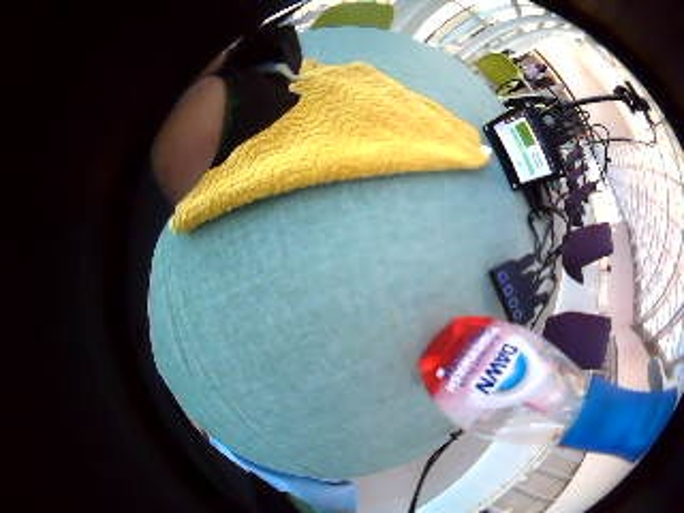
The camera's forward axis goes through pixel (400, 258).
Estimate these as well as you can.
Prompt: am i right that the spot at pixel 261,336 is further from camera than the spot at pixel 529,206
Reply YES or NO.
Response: NO.

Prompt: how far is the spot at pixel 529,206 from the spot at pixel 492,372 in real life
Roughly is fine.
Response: The real-world distance between the spot at pixel 492,372 and the spot at pixel 529,206 is approximately 339 millimeters.

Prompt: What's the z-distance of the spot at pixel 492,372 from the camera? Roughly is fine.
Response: The distance from the camera to the spot at pixel 492,372 is 97 millimeters.

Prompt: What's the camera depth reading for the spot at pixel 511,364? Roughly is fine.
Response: Relative to the camera, the spot at pixel 511,364 sits at a depth of 94 millimeters.

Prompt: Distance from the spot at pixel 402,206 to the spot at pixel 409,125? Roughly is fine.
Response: In the real scene, the spot at pixel 409,125 and the spot at pixel 402,206 are separated by 100 millimeters, point to point.

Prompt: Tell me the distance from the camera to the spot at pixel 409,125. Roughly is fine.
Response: In camera coordinates, the spot at pixel 409,125 has a depth of 159 millimeters.

